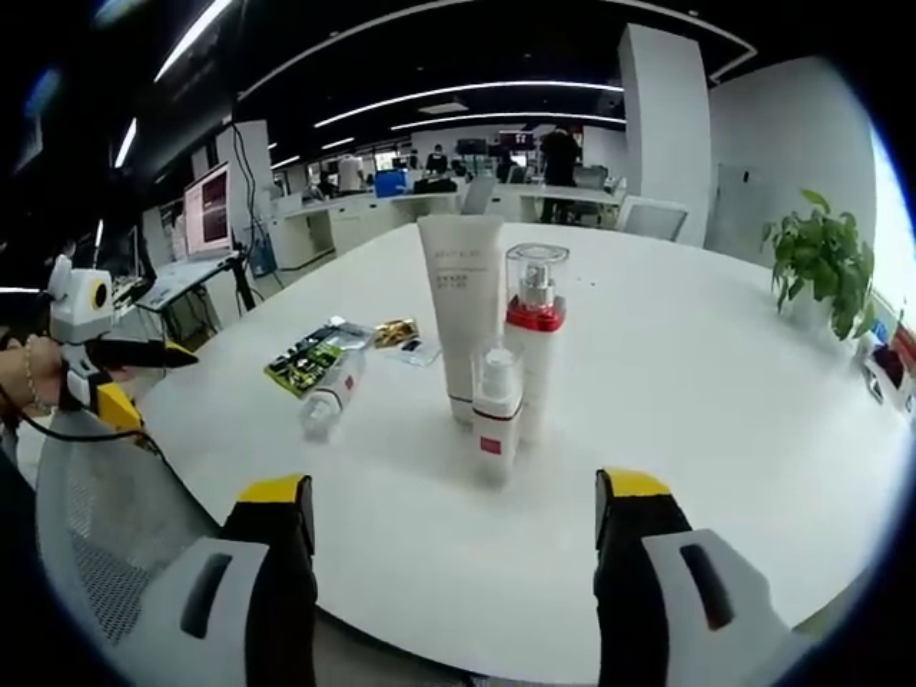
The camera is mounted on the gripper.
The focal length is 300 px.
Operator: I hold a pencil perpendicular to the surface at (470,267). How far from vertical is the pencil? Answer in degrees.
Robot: 85°
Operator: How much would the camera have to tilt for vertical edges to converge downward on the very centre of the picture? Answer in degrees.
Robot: 57°
